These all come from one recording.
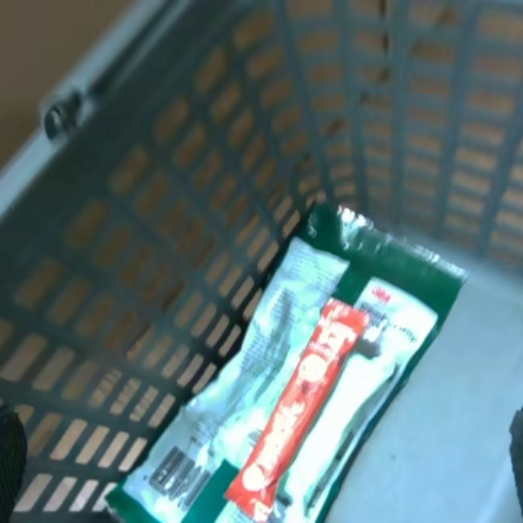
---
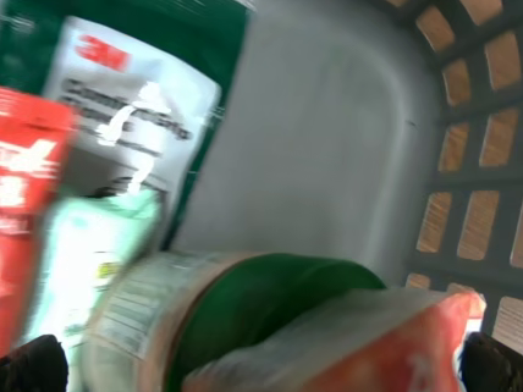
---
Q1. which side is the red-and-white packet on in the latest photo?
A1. left

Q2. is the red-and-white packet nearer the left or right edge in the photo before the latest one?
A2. right

